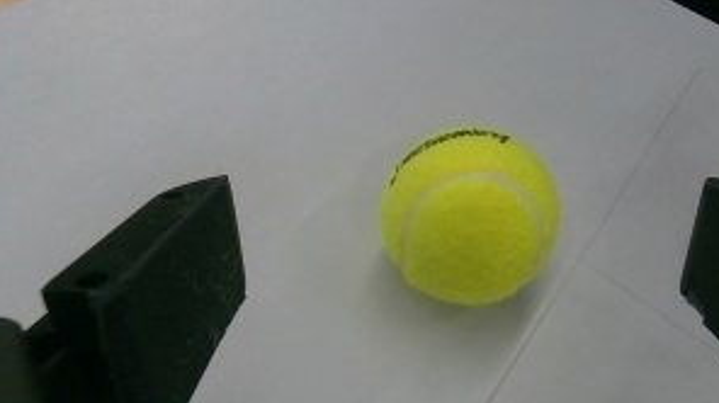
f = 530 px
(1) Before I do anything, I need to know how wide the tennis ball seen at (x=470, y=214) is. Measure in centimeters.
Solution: Something like 6.3 centimeters.
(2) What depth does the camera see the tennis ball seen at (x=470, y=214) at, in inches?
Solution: Maybe 6.7 inches.
